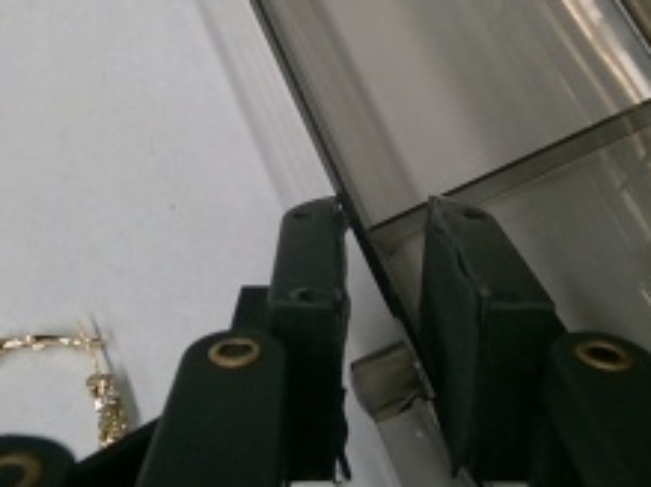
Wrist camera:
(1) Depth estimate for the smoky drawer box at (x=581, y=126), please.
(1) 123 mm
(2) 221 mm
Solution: 1
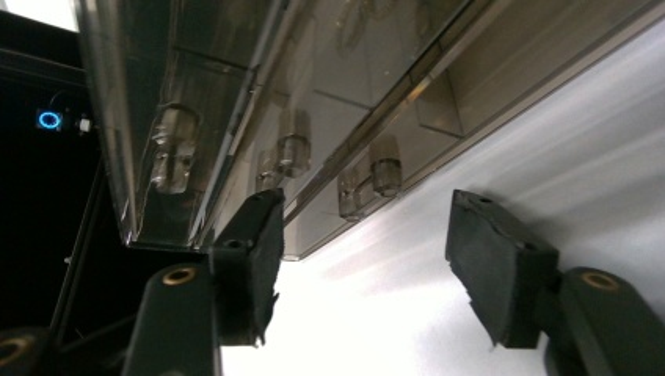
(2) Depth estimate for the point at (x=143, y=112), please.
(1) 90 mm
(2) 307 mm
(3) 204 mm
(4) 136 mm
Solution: 1
